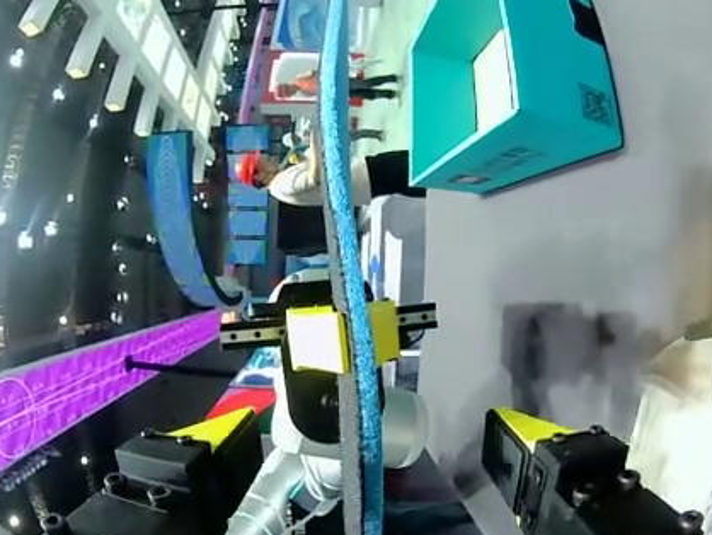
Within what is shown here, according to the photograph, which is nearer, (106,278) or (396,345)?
(396,345)

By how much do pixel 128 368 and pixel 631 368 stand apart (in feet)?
28.508

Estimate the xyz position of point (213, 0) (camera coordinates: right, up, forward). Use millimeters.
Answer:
(-3563, 6579, 6603)

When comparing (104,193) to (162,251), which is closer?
(104,193)

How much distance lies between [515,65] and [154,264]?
902.9 cm

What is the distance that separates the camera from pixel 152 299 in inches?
307.33

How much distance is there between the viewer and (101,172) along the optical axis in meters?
5.595

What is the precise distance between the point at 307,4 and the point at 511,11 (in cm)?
850.1

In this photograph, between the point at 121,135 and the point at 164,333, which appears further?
the point at 164,333

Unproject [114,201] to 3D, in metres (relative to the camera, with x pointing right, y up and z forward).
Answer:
(-4.952, 1.392, 6.157)

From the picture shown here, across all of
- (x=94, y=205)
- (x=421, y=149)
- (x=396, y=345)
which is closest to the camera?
(x=396, y=345)

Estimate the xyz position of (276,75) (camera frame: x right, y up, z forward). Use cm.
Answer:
(-182.6, 435.1, 726.3)

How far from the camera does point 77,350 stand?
5203 millimetres

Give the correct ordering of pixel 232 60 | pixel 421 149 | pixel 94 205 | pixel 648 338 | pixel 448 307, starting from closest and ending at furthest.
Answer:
1. pixel 648 338
2. pixel 421 149
3. pixel 448 307
4. pixel 94 205
5. pixel 232 60

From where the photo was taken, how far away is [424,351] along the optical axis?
95.8 centimetres

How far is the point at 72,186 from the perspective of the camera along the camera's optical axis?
16.019 ft

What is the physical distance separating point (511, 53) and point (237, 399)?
6551 millimetres

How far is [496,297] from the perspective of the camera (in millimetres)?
579

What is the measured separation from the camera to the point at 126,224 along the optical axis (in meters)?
6.638

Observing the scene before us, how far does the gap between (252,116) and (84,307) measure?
5557 millimetres

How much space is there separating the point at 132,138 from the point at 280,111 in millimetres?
3392

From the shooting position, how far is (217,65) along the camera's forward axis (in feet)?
24.424

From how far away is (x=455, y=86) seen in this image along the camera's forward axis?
633mm
